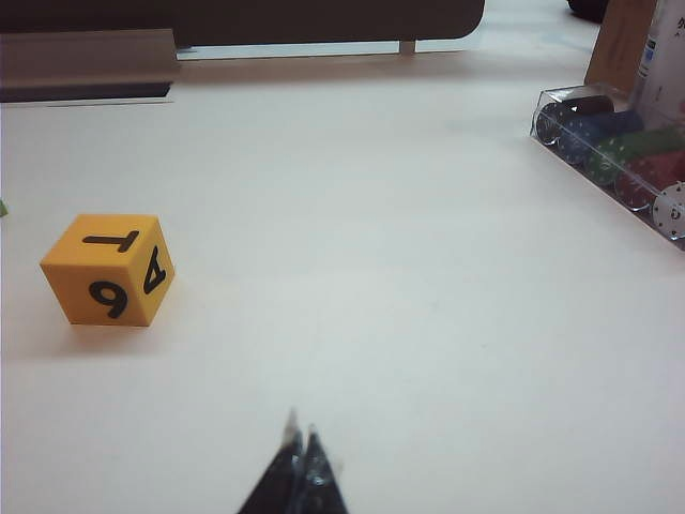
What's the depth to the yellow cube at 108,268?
0.275 meters
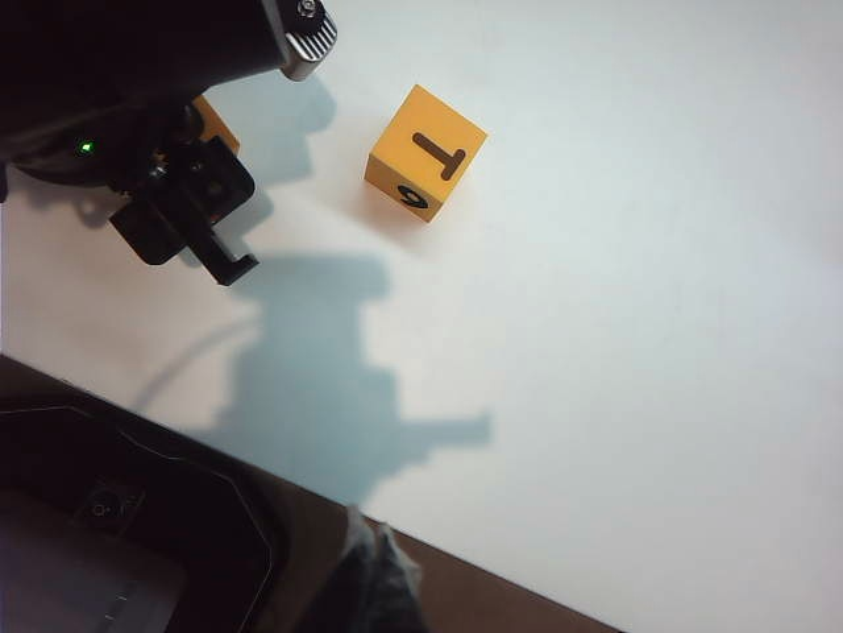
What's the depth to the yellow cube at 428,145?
0.342 meters
